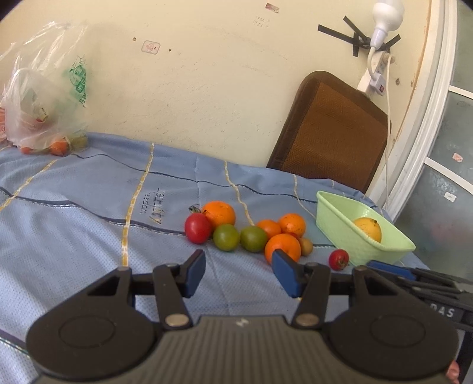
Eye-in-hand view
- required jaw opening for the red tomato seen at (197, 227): 3 cm
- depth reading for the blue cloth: 15 cm
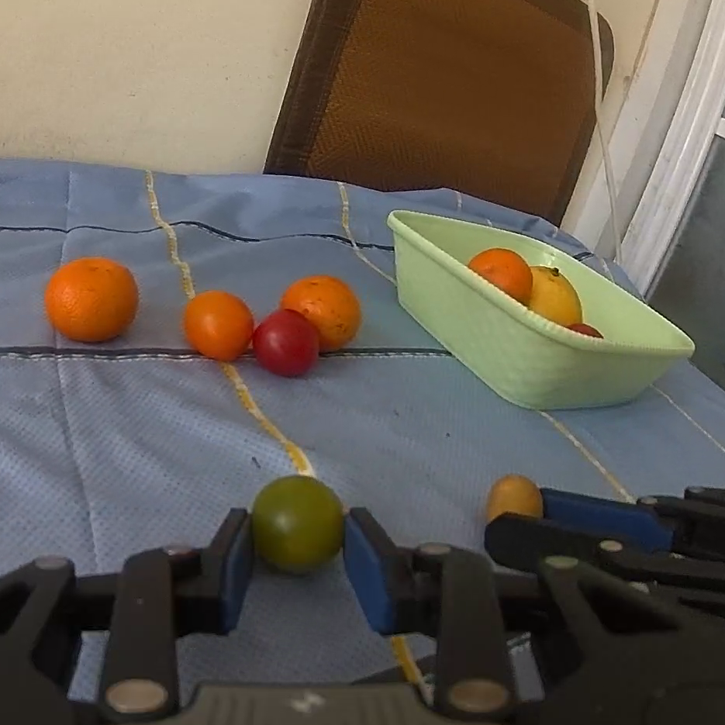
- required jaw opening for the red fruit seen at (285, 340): 3 cm
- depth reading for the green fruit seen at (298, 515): 15 cm
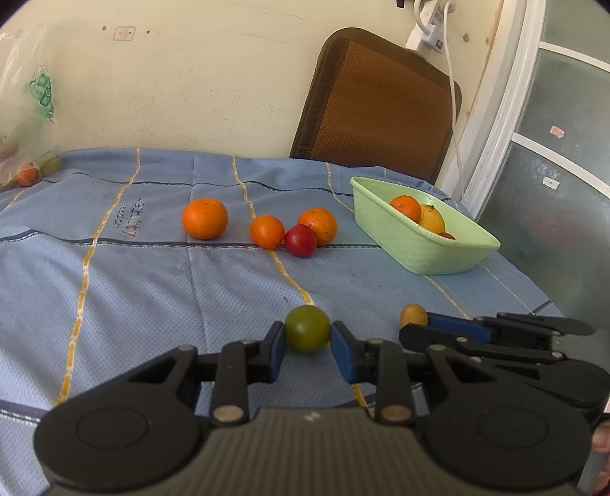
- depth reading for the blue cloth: 17 cm
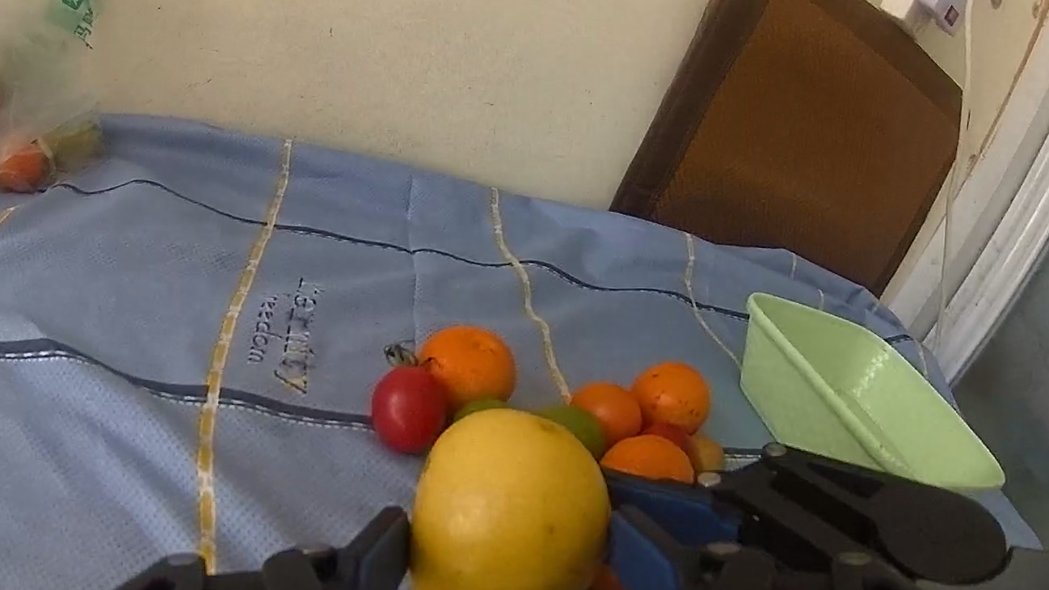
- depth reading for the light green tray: 39 cm
